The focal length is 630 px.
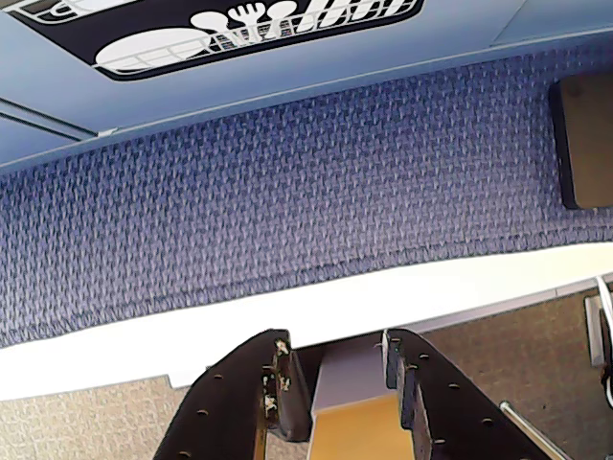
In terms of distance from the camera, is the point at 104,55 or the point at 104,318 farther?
the point at 104,318

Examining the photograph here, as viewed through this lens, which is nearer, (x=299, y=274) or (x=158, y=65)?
(x=158, y=65)

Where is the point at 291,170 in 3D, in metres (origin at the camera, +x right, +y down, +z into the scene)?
(-0.019, -0.028, 0.316)

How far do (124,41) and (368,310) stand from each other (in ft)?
0.640

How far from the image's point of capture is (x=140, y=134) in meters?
0.309

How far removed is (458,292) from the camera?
0.339 metres

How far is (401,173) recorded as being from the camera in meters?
0.317

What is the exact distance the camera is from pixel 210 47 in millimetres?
226

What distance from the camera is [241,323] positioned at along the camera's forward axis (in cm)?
34.1

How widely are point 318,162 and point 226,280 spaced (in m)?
0.076

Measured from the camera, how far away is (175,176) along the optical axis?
0.315m

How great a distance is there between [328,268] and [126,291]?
0.344 ft

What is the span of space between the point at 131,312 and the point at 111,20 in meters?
0.177

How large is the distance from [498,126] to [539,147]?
2.4cm

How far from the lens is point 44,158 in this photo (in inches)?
12.23

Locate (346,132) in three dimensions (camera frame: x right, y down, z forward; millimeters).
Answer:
(9, -47, 315)

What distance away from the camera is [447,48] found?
0.288 meters

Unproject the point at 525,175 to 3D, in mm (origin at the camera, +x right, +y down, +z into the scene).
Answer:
(101, -26, 319)

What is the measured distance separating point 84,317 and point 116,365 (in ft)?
0.124

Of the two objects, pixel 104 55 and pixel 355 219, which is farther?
pixel 355 219

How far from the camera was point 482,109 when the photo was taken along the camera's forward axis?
316mm
